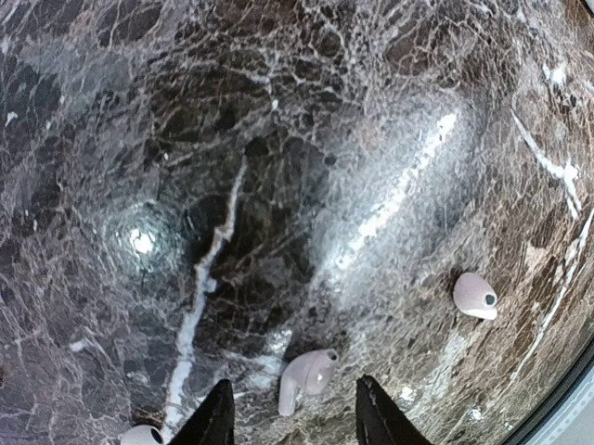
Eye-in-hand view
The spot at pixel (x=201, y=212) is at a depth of 3.4 inches.
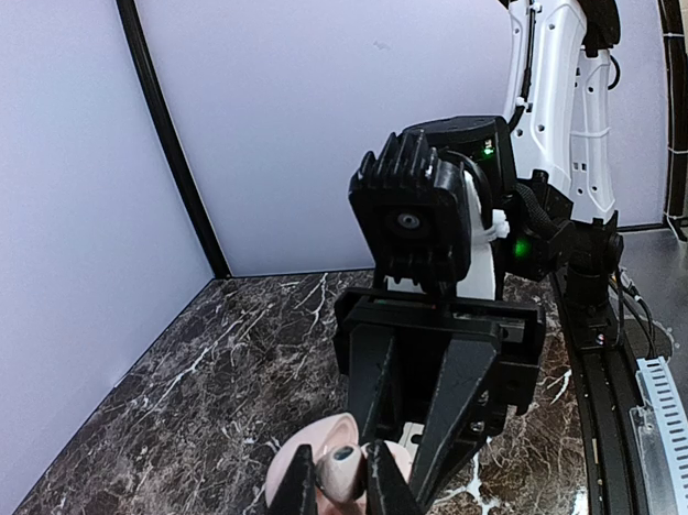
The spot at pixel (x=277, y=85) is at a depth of 25.9 inches.
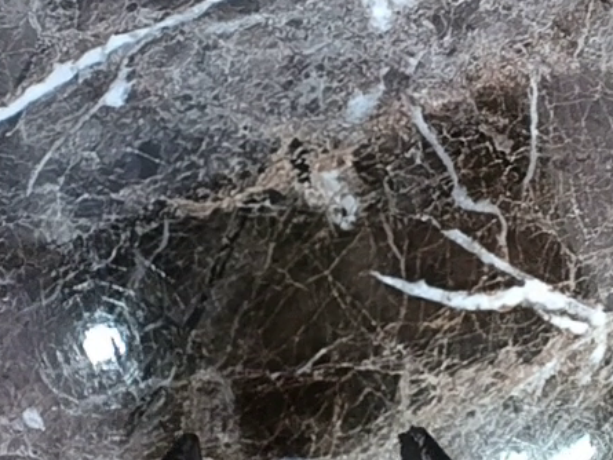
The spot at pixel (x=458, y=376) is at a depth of 4.8 inches.
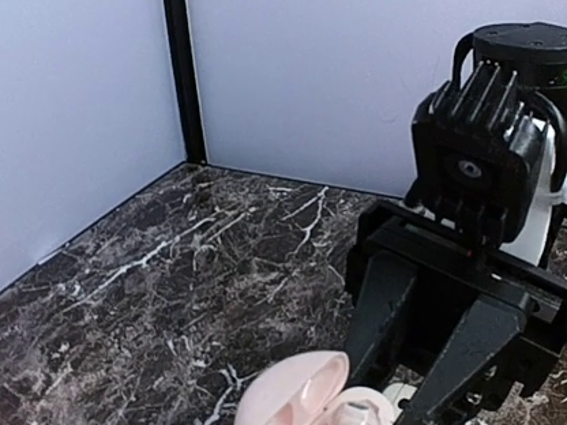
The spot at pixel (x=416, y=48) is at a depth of 25.6 inches.
